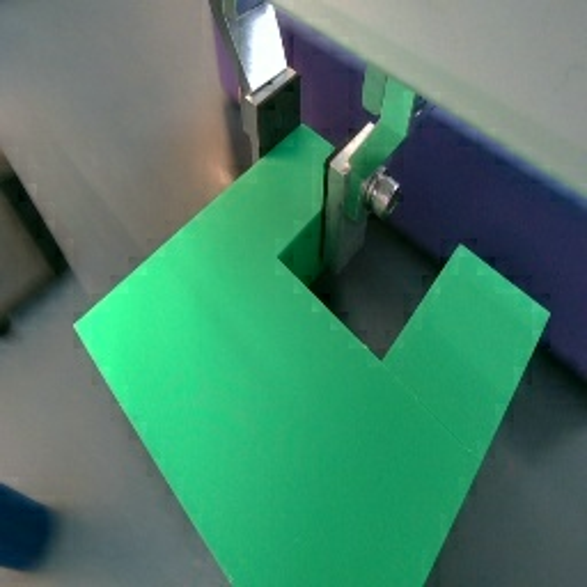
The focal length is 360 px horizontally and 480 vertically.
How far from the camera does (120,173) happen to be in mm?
198

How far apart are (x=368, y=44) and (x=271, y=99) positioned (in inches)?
2.64

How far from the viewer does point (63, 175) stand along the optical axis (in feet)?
0.649

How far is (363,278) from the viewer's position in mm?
164

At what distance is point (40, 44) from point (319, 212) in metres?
0.261

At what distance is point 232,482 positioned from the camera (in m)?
0.091

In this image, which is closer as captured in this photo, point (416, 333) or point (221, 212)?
point (416, 333)

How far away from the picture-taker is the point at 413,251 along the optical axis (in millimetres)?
171

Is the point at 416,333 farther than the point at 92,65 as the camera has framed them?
No

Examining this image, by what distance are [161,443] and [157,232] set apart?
10.3cm

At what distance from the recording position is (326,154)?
146 millimetres

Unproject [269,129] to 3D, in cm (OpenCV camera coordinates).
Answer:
(-0.7, -4.9, 14.2)

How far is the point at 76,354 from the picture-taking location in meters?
0.148

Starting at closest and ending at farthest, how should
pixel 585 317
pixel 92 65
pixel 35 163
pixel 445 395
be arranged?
1. pixel 445 395
2. pixel 585 317
3. pixel 35 163
4. pixel 92 65

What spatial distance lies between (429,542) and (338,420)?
0.030 meters

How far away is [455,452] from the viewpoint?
0.307ft

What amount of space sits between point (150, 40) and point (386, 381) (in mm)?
262

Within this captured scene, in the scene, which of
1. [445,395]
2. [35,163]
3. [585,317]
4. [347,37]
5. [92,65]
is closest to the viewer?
[347,37]

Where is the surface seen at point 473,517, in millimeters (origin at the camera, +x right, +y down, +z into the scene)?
(62, 56, 119)

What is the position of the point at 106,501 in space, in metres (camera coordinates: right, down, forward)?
(-0.062, 0.054, 0.122)

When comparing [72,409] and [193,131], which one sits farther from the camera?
[193,131]

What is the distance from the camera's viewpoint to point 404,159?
0.149 m

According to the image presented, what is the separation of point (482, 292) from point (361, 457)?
0.059 metres
